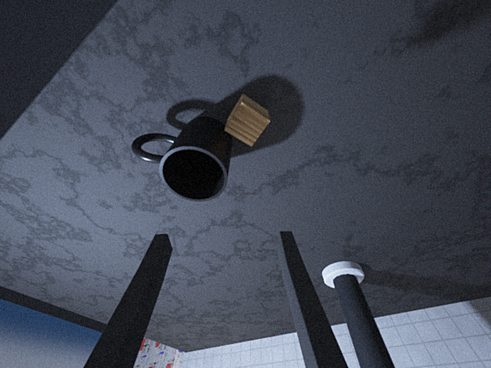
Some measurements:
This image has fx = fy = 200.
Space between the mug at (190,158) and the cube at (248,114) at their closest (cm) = 0.8cm
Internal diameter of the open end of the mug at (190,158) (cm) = 6.6cm
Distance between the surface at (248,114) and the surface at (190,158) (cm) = 11.3cm
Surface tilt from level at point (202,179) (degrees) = 90 degrees
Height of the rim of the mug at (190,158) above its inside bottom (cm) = 8.0cm
